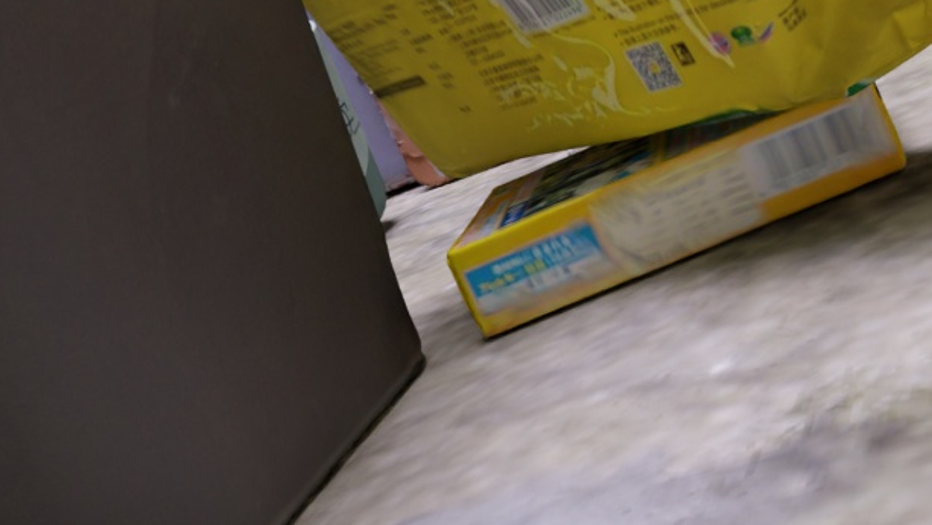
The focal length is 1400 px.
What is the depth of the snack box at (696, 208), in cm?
45.2
